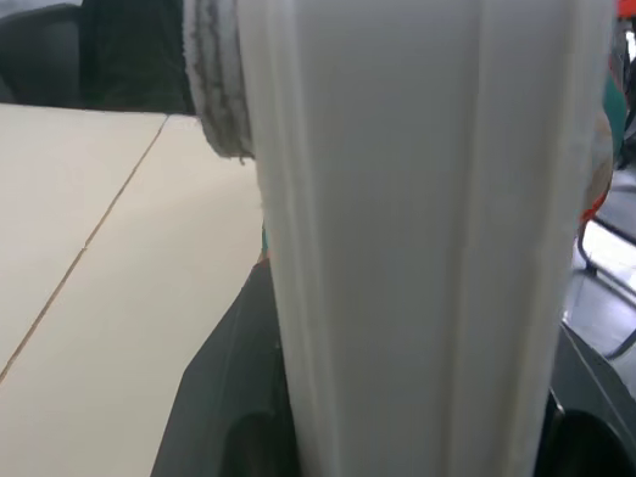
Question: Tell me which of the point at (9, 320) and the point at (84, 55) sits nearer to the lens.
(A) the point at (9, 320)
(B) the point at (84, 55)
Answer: A

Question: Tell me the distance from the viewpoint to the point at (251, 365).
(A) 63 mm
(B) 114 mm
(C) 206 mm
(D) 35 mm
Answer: A

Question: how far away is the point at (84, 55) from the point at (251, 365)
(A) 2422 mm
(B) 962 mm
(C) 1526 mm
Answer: B

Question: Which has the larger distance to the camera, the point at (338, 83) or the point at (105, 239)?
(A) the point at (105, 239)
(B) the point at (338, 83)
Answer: A

